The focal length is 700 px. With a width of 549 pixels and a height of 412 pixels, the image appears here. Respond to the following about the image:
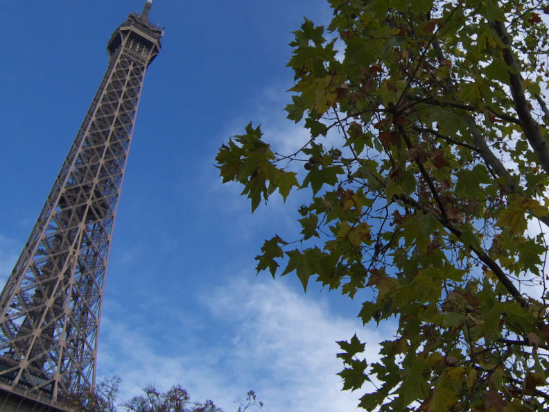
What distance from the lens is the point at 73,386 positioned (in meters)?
43.5

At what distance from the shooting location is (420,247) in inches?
153

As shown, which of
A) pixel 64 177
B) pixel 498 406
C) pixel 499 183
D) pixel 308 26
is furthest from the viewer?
pixel 64 177

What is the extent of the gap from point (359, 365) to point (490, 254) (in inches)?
68.8

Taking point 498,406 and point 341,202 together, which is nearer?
point 498,406

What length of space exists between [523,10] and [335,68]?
4.20m

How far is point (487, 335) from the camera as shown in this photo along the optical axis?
3.13 m

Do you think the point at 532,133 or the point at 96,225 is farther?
the point at 96,225

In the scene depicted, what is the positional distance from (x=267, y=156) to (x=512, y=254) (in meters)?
1.93

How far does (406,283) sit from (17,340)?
4385 cm

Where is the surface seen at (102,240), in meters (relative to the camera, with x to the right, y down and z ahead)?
(-11.43, 2.30, 51.48)

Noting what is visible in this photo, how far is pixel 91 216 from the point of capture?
2053 inches

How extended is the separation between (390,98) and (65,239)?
4783cm

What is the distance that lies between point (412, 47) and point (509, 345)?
1790 mm

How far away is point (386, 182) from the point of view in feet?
13.4

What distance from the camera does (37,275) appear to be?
48.0 metres

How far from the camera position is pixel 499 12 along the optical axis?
11.1ft

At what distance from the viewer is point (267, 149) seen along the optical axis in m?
3.73

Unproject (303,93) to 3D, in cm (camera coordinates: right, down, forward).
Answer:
(17, -62, 389)

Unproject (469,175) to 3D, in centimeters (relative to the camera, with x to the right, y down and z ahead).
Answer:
(114, -17, 396)

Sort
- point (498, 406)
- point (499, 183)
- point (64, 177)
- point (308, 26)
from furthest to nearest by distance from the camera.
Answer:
1. point (64, 177)
2. point (499, 183)
3. point (308, 26)
4. point (498, 406)

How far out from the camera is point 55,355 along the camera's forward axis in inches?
1775
